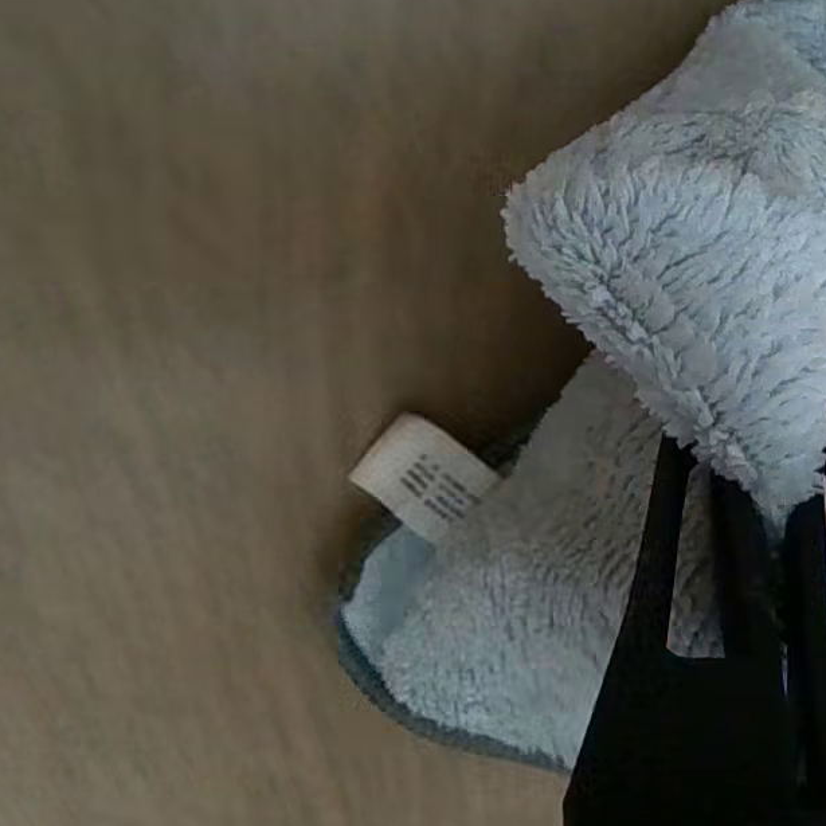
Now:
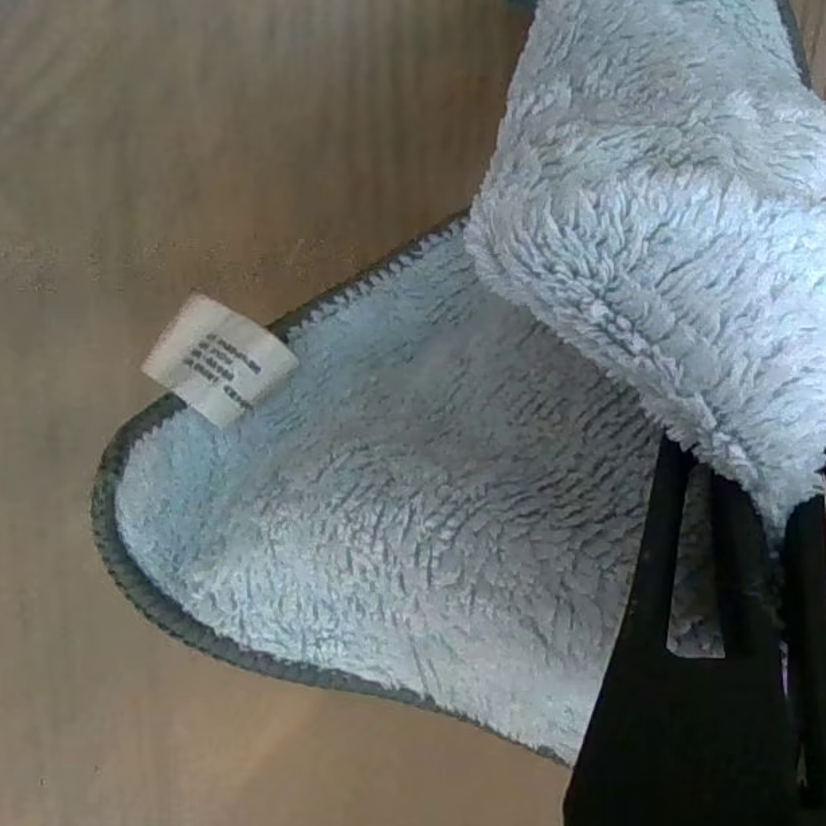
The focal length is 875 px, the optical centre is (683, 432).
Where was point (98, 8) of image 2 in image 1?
out of view
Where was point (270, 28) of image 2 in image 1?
out of view
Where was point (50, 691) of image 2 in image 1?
out of view
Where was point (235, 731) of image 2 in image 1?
out of view
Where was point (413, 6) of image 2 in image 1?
out of view
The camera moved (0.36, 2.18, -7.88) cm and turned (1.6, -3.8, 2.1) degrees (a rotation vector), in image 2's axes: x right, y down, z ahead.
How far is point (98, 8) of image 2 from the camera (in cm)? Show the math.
Match in image 1: out of view, so can't triangulate
Depth ≈ 18.9 cm
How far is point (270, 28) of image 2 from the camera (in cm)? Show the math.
Match in image 1: out of view, so can't triangulate
Depth ≈ 20.6 cm
